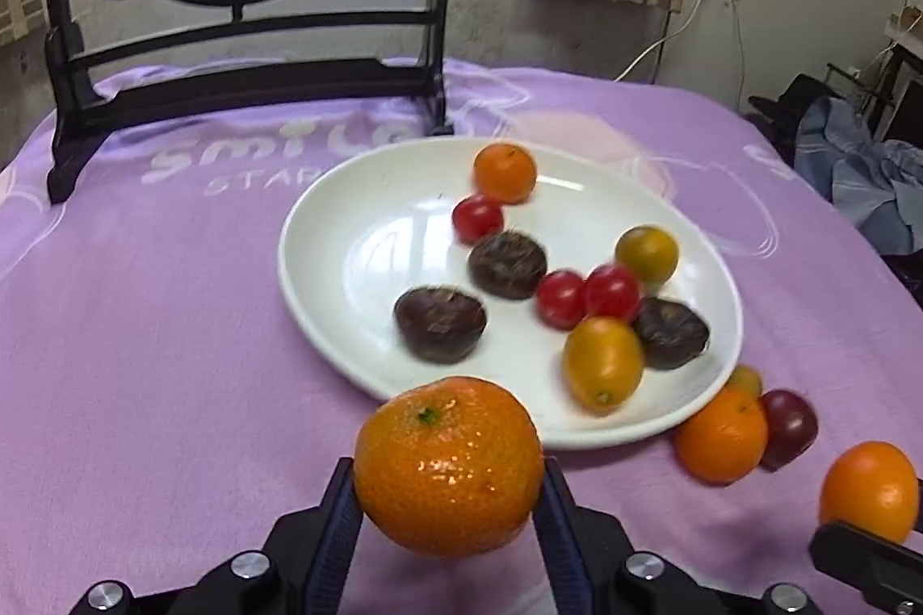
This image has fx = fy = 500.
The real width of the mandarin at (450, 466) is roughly 1.7 inches.
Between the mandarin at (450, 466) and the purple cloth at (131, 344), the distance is 8.4 inches.
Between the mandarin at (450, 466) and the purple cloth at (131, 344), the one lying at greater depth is the purple cloth.
